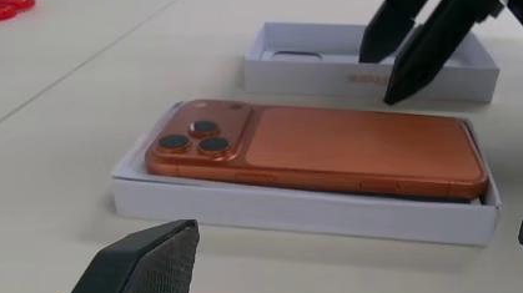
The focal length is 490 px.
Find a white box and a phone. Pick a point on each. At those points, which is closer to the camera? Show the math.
White box: at (287, 50), depth ~ 43.3 cm
Phone: at (396, 153), depth ~ 24.1 cm
Comparison: 24.1 < 43.3
Closer: phone
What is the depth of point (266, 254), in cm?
21.5
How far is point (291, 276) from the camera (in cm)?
20.3
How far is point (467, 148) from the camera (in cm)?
24.9
